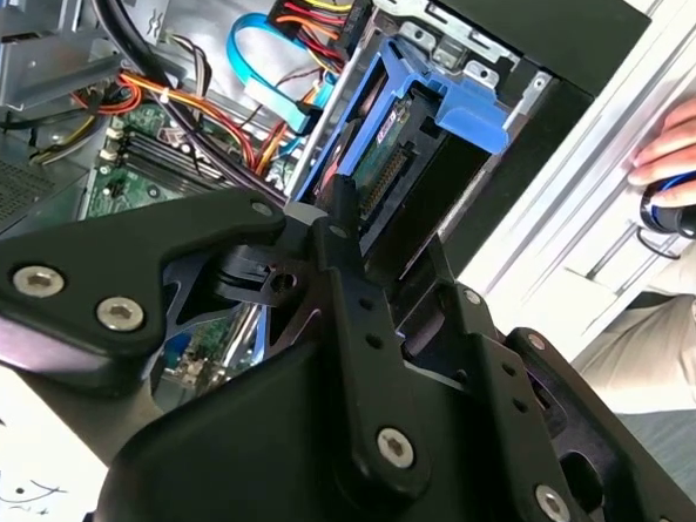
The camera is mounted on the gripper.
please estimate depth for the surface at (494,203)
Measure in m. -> Roughly 0.231 m
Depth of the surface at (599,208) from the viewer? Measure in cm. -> Roughly 41.9 cm
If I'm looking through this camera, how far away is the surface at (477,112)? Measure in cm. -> Roughly 11.8 cm
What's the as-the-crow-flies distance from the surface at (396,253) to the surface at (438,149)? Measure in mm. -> Roughly 32 mm
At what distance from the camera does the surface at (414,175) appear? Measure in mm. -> Roughly 127 mm
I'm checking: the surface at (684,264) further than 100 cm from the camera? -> No
